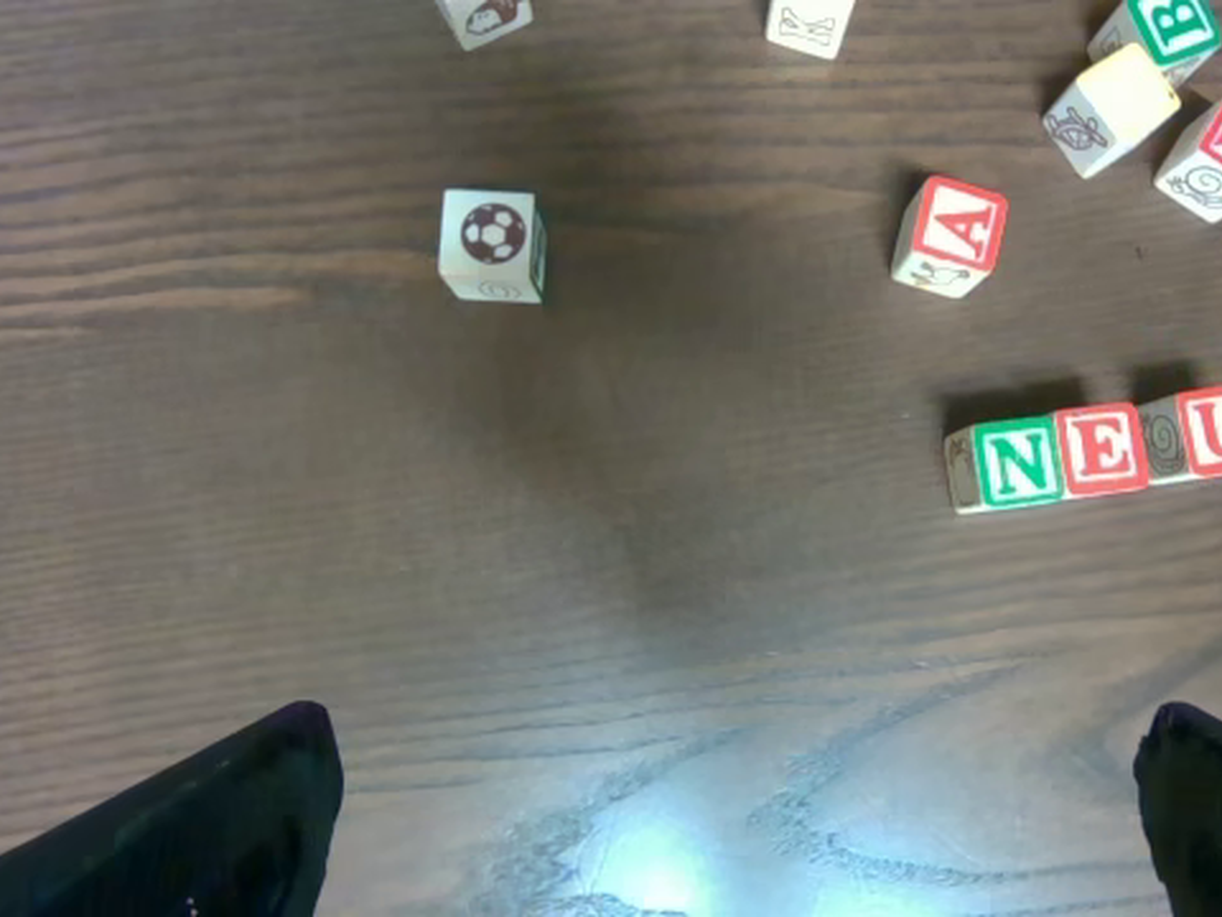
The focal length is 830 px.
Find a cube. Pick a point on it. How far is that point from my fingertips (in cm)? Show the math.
Where the fingertips would meet: pixel (722, 753), depth ≈ 9.5 cm
Cube: pixel (1118, 100), depth ≈ 29.7 cm
Forward = object depth − fingertip depth = 29.7 − 9.5 = 20.2 cm
Right of the fingertips ≈ 14.2 cm
Down from the fingertips ≈ -16.4 cm
Distance = √(forward² + right² + down²) = √(20.2² + 14.2² + (-16.4)²) = 29.6 cm
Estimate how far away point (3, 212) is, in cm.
29.3
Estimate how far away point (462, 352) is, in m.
0.299
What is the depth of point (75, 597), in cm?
28.0
